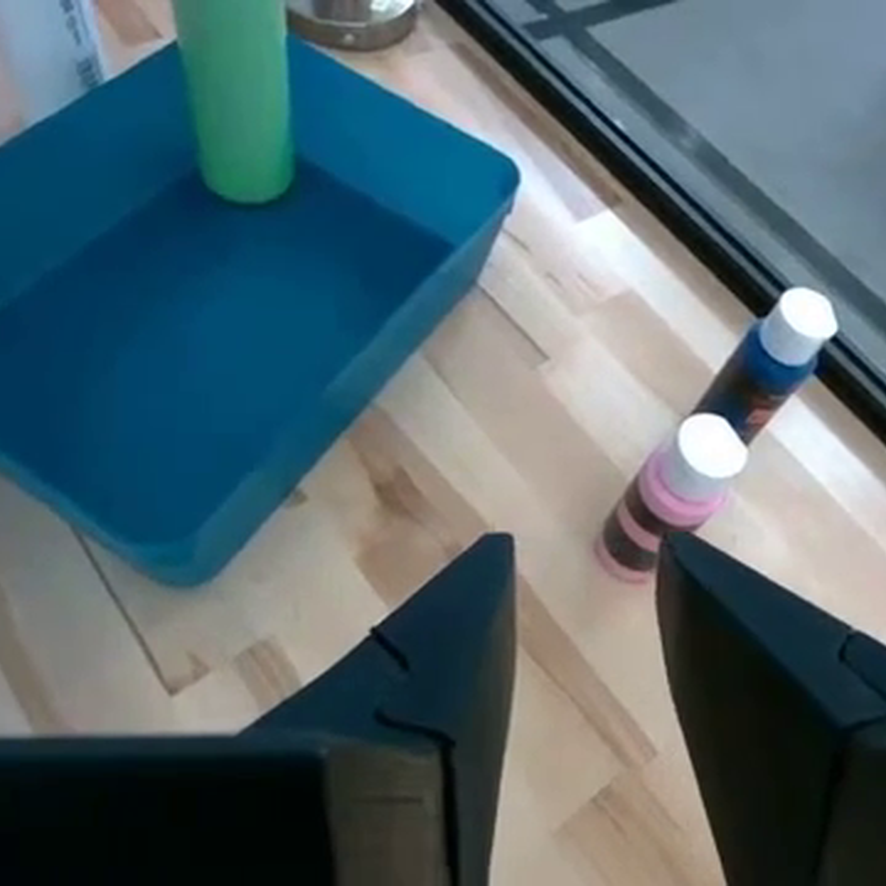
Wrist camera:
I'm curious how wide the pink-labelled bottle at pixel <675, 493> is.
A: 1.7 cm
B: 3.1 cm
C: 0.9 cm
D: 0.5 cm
B: 3.1 cm
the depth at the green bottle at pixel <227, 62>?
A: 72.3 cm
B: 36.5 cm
B: 36.5 cm
